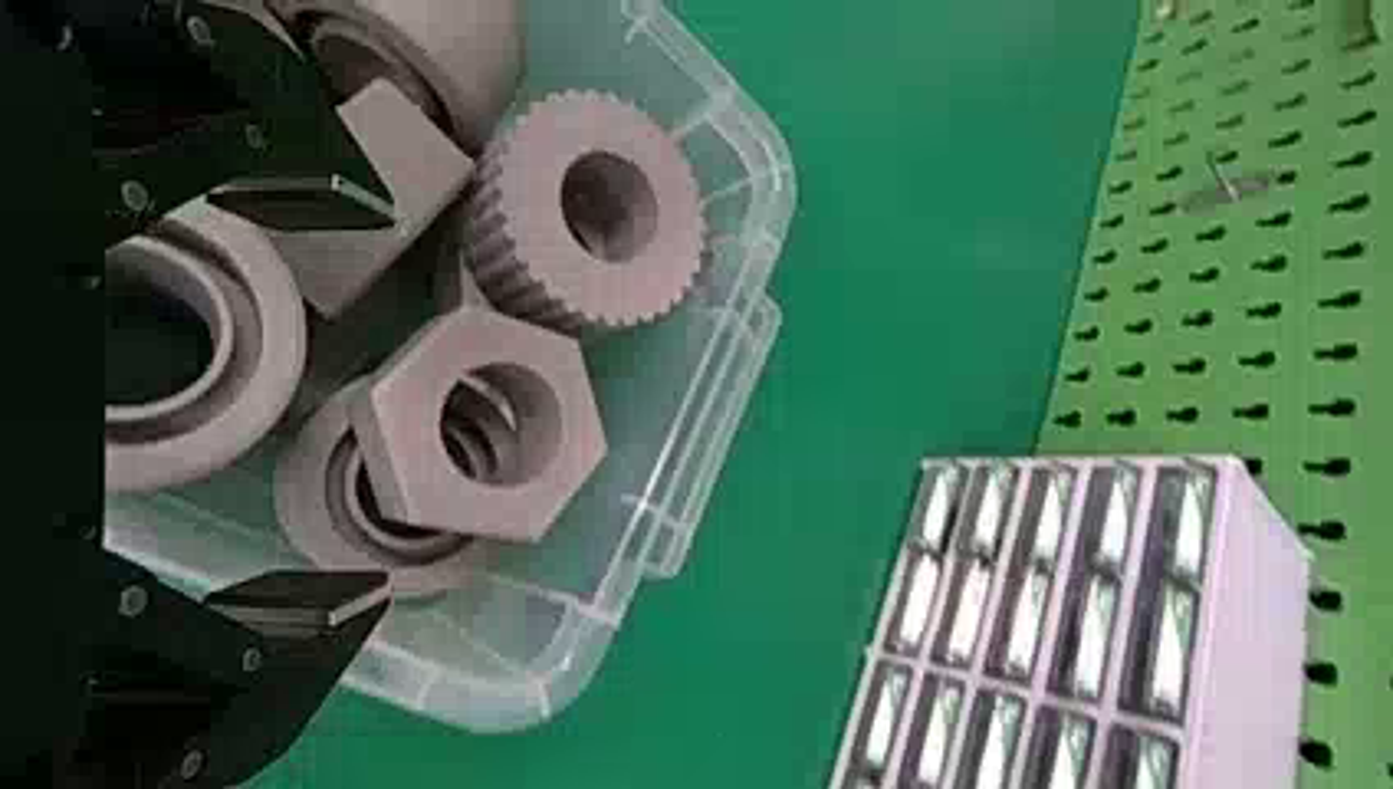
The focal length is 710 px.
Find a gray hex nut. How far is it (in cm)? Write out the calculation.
Location: (478, 350)
Edge pixels: (464, 530), (496, 312)
Apparent size = sqrt((496 - 464)^2 + (530 - 312)^2) = 220 px
True size ≈ 8.5 cm
Distance = focal length * true size / apparent size = 710 * 8.5 / 220 = 27.4 cm
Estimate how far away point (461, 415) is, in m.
0.321
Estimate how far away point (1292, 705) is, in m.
0.445
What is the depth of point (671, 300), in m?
0.333
